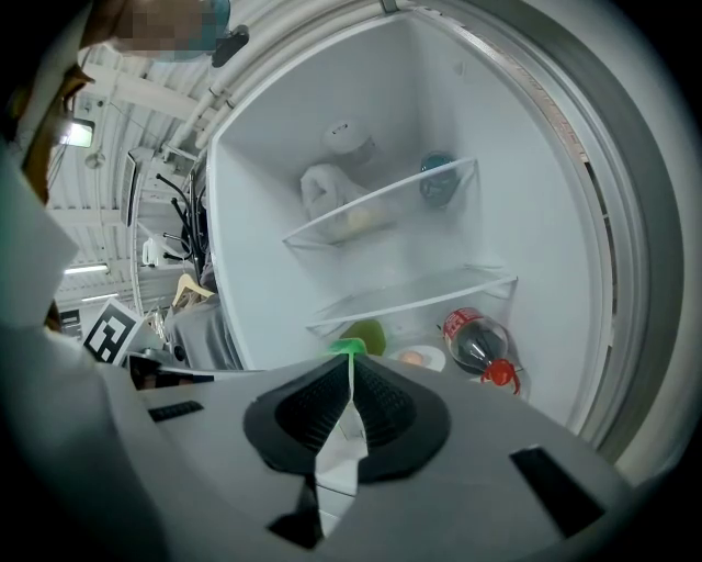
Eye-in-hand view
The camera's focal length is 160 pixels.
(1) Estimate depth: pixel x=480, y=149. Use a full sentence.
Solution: From the viewpoint of this photo, pixel x=480, y=149 is 6.7 in away.
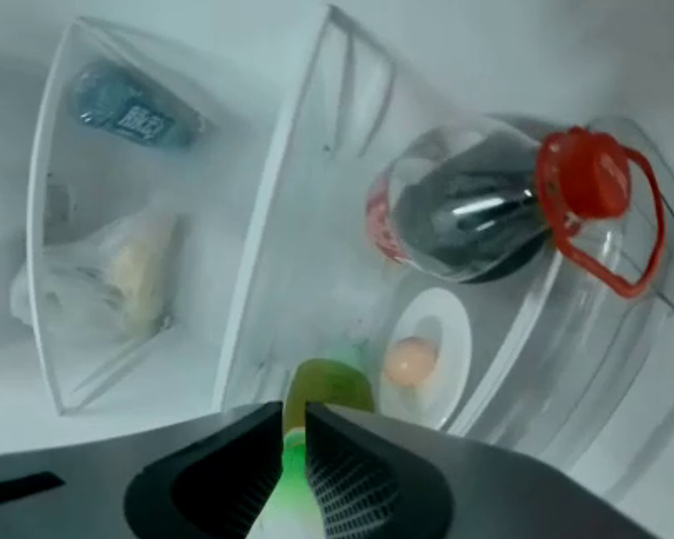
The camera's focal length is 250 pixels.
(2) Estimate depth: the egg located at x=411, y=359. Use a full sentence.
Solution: From the viewpoint of this photo, the egg located at x=411, y=359 is 8.7 in away.
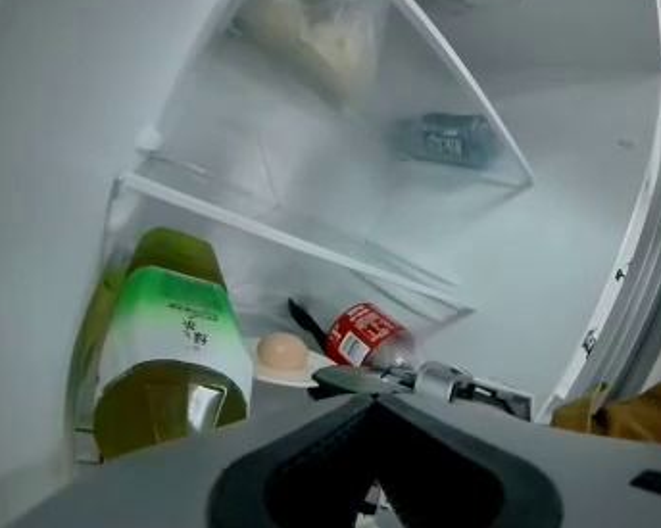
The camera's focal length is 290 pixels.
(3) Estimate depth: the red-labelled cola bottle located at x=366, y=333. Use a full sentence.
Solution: From the viewpoint of this photo, the red-labelled cola bottle located at x=366, y=333 is 14.1 in away.
